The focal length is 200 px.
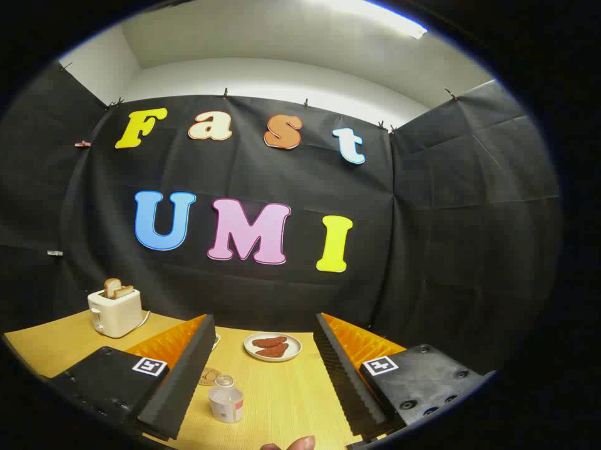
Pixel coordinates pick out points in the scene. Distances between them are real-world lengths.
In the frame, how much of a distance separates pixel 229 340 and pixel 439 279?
852 millimetres

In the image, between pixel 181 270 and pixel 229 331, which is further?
pixel 181 270

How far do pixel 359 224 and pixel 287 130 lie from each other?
0.653 m

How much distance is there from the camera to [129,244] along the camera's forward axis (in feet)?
2.269

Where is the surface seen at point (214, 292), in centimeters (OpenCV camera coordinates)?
(-35.5, 32.9, 76.4)

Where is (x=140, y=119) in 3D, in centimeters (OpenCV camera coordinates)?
(-88.6, -74.1, 75.9)

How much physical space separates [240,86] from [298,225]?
1.109 m

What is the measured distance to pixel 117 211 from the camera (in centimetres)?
69.0

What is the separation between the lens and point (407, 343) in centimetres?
68.3

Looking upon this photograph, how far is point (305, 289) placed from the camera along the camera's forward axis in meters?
0.858

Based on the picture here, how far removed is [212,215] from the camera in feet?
2.647

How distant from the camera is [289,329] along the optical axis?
0.818 metres

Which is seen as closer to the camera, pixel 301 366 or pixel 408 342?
pixel 301 366

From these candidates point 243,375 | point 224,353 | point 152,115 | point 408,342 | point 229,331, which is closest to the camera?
point 243,375

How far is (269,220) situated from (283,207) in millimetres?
90

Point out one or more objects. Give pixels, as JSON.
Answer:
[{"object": "tabletop", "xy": [288, 400]}]

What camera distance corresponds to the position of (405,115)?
4.230ft

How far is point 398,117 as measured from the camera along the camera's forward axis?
4.140ft
